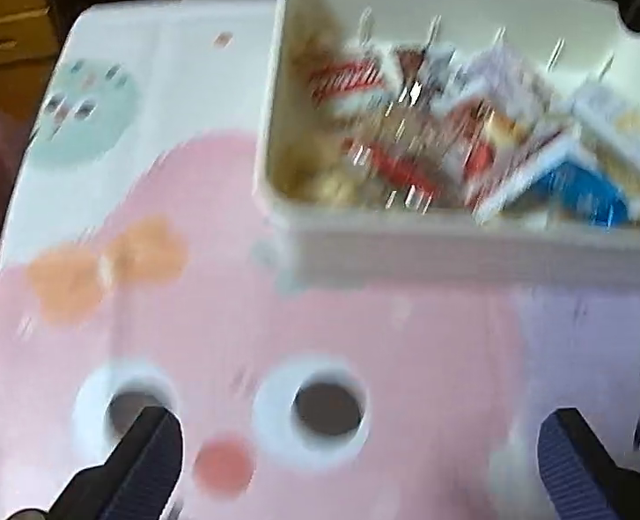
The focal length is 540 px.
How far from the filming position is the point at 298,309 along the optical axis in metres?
0.34

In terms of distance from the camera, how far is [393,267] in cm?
32.4

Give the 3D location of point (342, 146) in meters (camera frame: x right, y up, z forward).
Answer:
(0.014, 0.073, 0.345)

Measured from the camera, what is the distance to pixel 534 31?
0.42 m

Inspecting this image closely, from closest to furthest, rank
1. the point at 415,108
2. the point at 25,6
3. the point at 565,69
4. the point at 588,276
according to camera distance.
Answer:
the point at 588,276 < the point at 415,108 < the point at 565,69 < the point at 25,6

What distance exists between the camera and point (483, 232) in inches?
10.76

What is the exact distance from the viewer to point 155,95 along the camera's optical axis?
0.41 metres

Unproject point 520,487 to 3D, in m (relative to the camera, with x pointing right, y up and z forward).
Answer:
(0.119, -0.136, 0.290)

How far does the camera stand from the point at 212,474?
28.6 centimetres

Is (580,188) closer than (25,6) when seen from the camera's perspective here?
Yes

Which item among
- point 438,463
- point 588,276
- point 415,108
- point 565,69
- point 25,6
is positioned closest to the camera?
point 438,463

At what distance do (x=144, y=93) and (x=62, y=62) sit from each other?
10.0 cm

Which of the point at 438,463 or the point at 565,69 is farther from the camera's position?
the point at 565,69

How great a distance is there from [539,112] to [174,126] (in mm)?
281

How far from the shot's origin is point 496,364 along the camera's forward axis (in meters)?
0.33

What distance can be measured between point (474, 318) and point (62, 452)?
0.889 feet

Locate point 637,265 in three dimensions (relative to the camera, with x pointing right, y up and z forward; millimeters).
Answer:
(204, -2, 308)

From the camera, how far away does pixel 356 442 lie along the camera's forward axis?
0.983 ft

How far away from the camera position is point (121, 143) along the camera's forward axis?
0.39 meters

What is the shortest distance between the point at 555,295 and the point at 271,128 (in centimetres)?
22.0

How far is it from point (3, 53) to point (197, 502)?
4.413 ft

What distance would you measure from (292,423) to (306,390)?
0.02m
